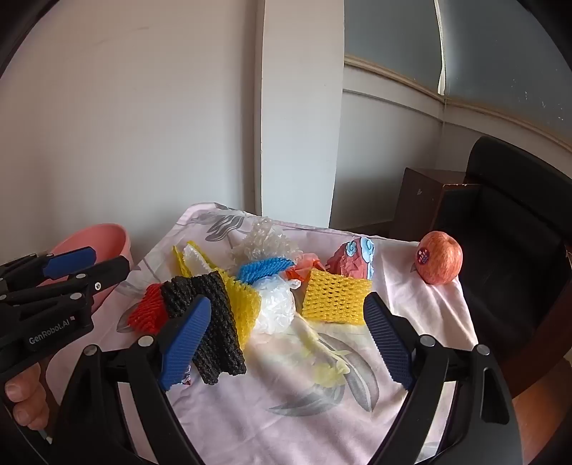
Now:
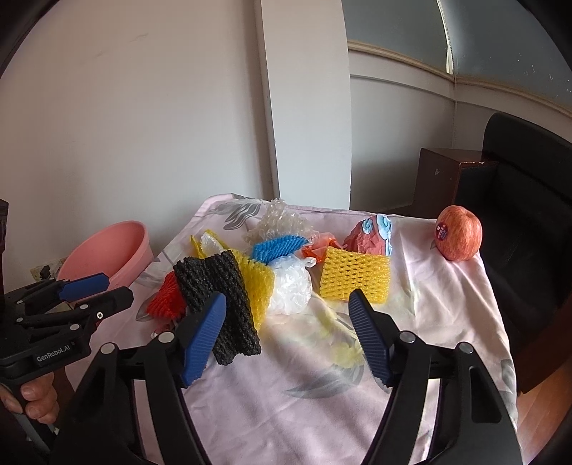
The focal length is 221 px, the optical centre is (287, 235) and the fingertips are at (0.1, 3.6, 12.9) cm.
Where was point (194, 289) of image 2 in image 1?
[182, 311]
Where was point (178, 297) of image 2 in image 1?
[163, 316]
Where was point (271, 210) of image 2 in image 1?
[257, 228]
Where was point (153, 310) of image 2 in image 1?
[136, 324]
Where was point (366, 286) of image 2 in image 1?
[348, 308]
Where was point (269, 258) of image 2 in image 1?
[254, 278]
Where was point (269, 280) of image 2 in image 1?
[255, 303]
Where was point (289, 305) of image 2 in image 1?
[273, 325]
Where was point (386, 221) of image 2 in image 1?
[369, 244]
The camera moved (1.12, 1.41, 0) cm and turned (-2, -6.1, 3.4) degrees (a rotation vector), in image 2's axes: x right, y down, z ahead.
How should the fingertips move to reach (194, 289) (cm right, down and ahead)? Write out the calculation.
In image 1: (182, 311)
Lens distortion: too large to triangulate
Depth by eye ≈ 15.7 cm
Right of the camera ≈ -7.2 cm
Down from the camera ≈ 4.1 cm
From the fingertips = (right, down, depth) - fingertips = (-7.2, 4.1, 15.7) - (0.1, 3.6, 12.9) = (-7.3, 0.5, 2.8) cm
If I closed now, would that point be between the fingertips? no
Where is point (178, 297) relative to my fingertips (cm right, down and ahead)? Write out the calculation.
In image 1: (163, 316)
Lens distortion: too large to triangulate
Depth by eye ≈ 17.7 cm
Right of the camera ≈ -9.9 cm
Down from the camera ≈ 5.6 cm
From the fingertips = (right, down, depth) - fingertips = (-9.9, 5.6, 17.7) - (0.1, 3.6, 12.9) = (-10.0, 2.0, 4.8) cm
If I closed now, would that point be between the fingertips? no
